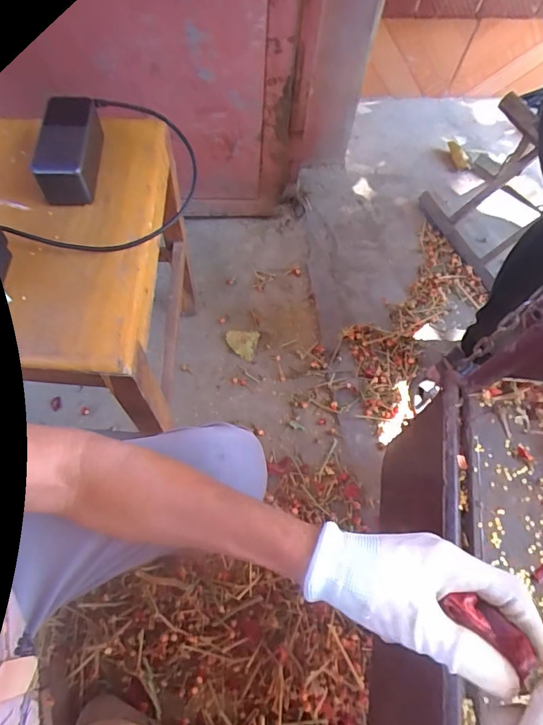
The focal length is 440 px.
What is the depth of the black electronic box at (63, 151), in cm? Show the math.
Edge pixels: (78, 97), (60, 206)
Actual size ≈ 13.0 cm
Size in pixels = √((78 - 60)² + (206 - 97)²) = 110 px
Depth = focal length · actual size / size in pixels = 440 · 13.0 / 110 = 52.0 cm
